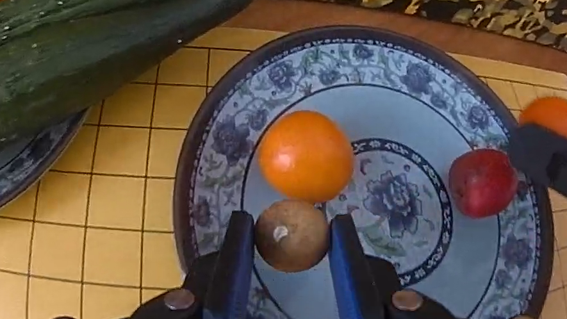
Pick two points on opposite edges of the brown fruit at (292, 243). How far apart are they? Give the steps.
Actual span: about 2.2 cm
Endpoints: (292, 199), (292, 272)
Span in pixels = 272 - 199 = 73 px
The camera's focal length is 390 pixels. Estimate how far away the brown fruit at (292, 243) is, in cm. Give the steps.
Depth = focal length * actual span / span in pixels = 390 * 2.2 / 73 = 11.8 cm
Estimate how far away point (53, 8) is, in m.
0.125
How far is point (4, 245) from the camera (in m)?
0.123
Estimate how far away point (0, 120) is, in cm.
10.5
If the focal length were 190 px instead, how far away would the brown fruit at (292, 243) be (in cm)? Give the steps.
Depth = focal length * actual span / span in pixels = 190 * 2.2 / 73 = 5.7 cm
